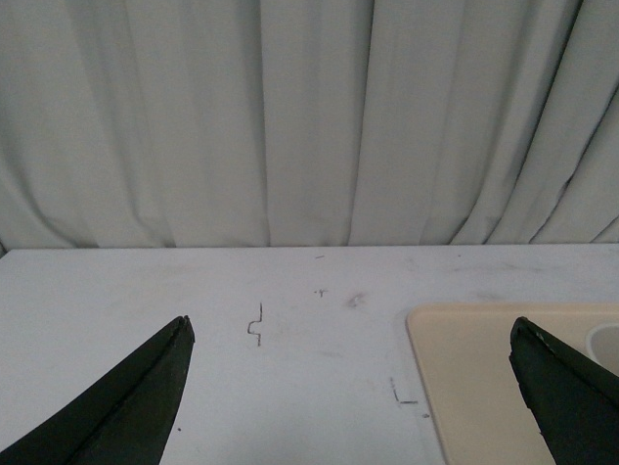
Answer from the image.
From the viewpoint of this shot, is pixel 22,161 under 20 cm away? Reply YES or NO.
NO

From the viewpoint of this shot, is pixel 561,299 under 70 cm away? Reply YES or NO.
YES

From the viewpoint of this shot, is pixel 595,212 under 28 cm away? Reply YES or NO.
NO

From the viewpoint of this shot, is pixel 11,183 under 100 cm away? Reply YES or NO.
YES

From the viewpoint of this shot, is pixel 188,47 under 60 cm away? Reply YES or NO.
YES

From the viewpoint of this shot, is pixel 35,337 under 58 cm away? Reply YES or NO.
YES

